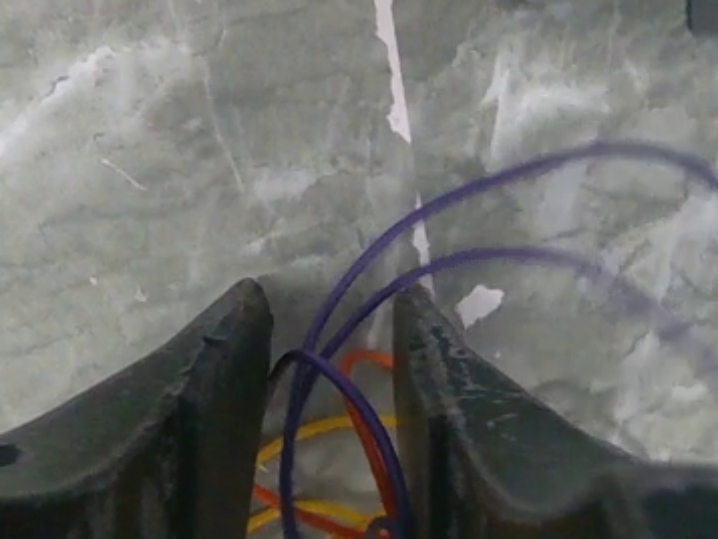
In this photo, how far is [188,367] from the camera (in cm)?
10.3

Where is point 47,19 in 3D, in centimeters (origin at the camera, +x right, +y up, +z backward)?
(-5.0, 4.0, -13.5)

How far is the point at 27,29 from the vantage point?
135 millimetres

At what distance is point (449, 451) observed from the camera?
3.18 inches

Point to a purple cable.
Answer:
(558, 157)

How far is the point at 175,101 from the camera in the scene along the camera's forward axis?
0.142m

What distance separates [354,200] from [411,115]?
0.018m

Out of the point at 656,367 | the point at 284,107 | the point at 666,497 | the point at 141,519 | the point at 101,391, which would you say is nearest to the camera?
the point at 666,497

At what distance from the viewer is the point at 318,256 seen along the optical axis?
0.154m

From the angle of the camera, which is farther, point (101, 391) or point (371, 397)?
point (371, 397)

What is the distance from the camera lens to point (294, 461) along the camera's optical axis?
0.530 ft

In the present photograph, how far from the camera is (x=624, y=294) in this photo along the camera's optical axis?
0.549 feet

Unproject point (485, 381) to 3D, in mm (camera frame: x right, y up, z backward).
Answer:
(15, -13, -101)

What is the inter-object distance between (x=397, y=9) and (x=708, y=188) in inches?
2.75

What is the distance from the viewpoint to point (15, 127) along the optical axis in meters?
0.139

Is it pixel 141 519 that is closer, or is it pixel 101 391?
pixel 141 519

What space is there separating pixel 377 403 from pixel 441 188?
0.135 ft
